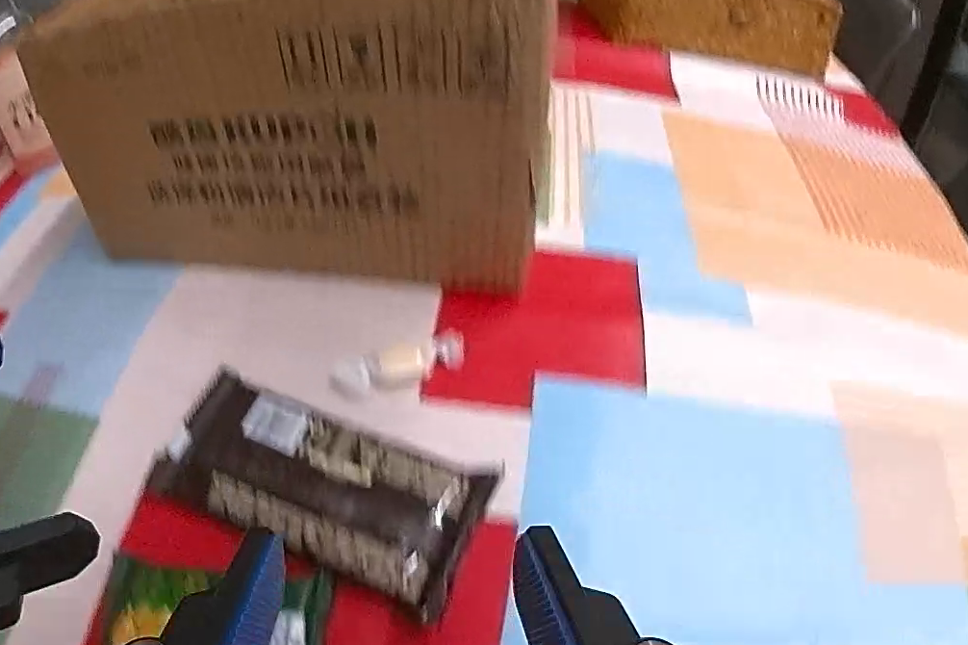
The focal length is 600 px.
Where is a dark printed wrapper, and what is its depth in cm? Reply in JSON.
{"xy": [387, 515], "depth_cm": 20.0}
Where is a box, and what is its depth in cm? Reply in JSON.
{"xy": [333, 97], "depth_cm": 20.2}
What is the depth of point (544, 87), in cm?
18.6
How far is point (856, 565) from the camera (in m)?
0.18
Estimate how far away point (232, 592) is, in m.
0.10
